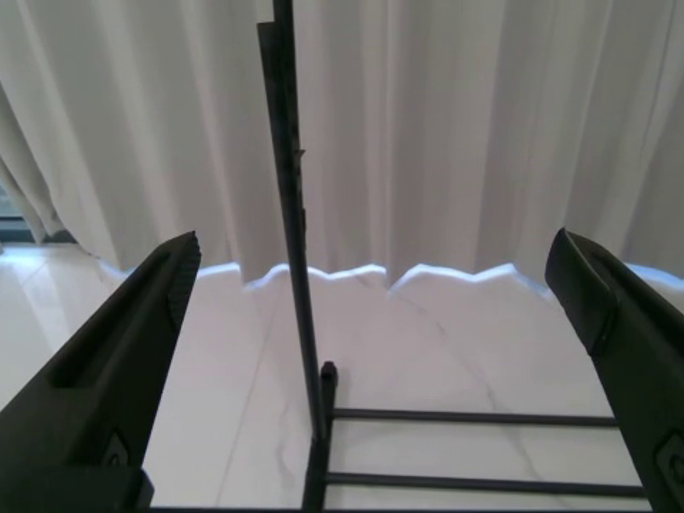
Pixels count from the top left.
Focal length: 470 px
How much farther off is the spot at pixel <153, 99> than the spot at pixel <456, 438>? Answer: That's about 23.9 centimeters.
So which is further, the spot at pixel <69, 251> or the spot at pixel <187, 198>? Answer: The spot at pixel <69, 251>, it's more distant.
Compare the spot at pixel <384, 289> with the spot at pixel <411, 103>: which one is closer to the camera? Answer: Going with the spot at pixel <411, 103>.
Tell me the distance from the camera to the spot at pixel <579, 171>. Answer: 112.4 centimeters, roughly.
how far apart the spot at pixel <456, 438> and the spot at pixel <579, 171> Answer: Close to 69.9 centimeters.
